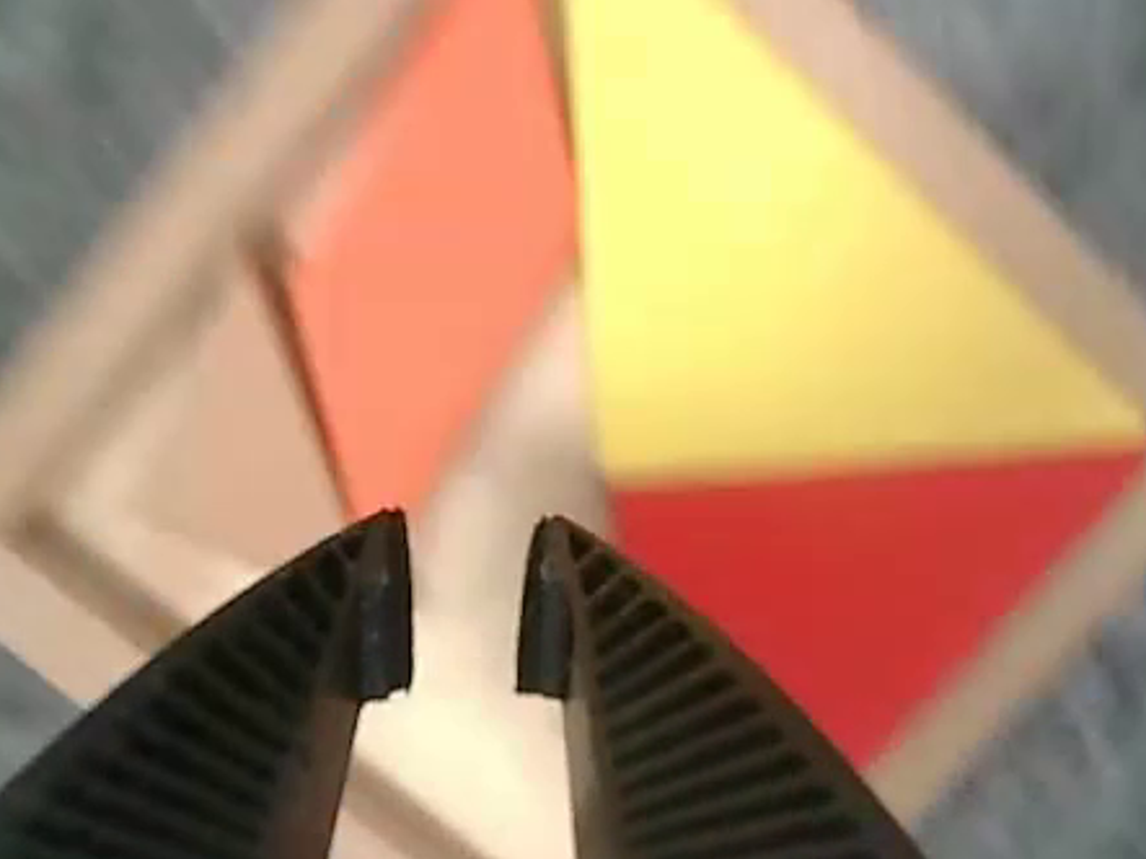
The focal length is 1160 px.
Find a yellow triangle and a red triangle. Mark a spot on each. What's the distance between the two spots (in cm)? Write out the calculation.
Yellow triangle: at (787, 314), depth ≈ 14.0 cm
Red triangle: at (862, 580), depth ≈ 14.6 cm
Gap in the image plane ≈ 3.5 cm
Depth gap = 14.6 − 14.0 = 0.6 cm
Straight-line distance = √(gap in the image plane² + depth gap²) = √(3.5² + 0.6²) = 3.6 cm
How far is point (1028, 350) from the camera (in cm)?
14.3
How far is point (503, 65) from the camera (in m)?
0.132
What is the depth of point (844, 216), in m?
0.139
